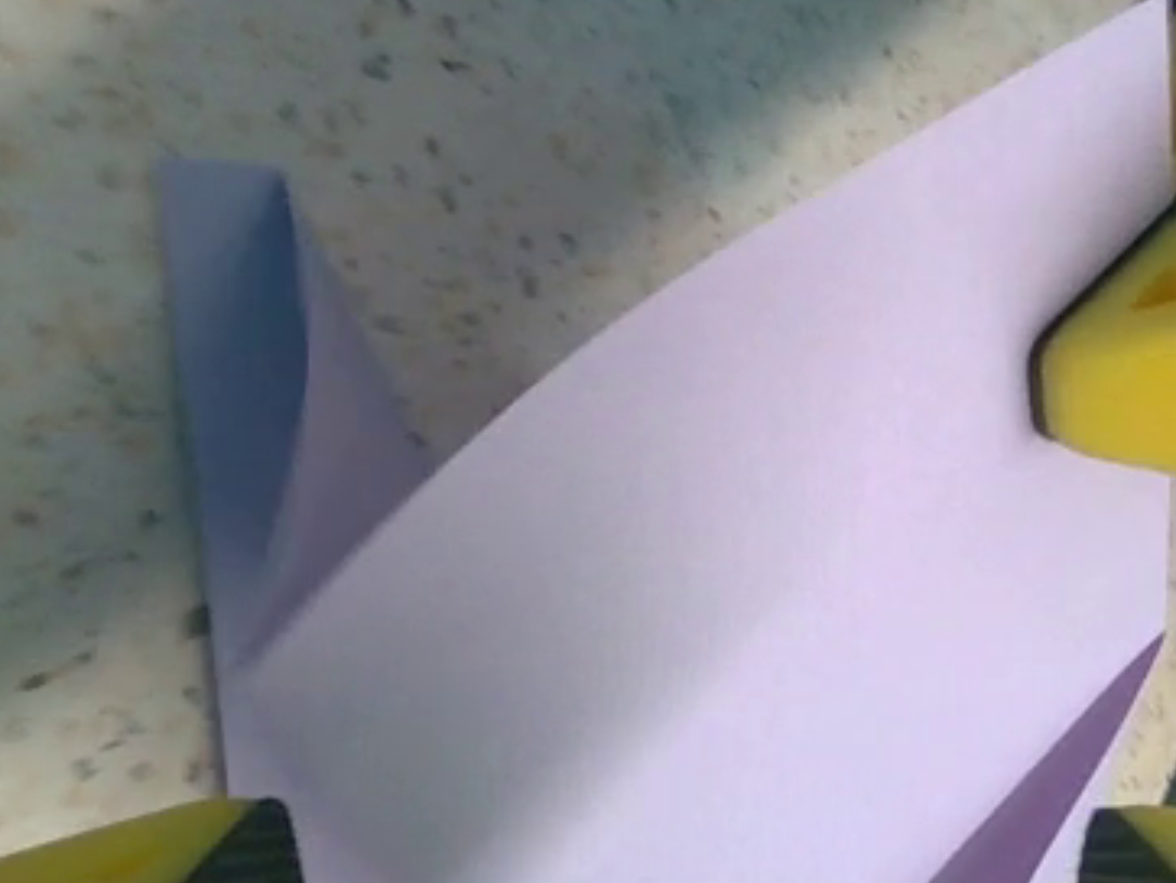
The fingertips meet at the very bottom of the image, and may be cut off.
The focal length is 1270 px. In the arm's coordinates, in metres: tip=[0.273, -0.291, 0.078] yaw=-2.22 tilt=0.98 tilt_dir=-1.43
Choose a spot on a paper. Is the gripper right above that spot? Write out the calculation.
Paper: pixel (703, 712)
Where the gripper would land: (486, 827)
Gap right in the image ≈ 0.021 m
Gap up in the image ≈ 0.009 m
Image right, in the arm's axes = (cos(yaw), sin(yaw)) = (cos(-2.22), sin(-2.22)) = (-0.605, -0.797)
Image up, in the arm's axes = (-sin(yaw), cos(yaw)) = (0.797, -0.605)
Move = gap right × image right + gap up × image up = 0.021 × (-0.605, -0.797) + 0.009 × (0.797, -0.605) = (-0.006, -0.022) m
Goal = tip + move = (0.273, -0.291) + (-0.006, -0.022) = (0.267, -0.313) m
Distance to move = √((-0.006)² + (-0.022)²) = 0.023 m
Lined up (within 0.02 m)? 0.023 ≥ 0.02, so no
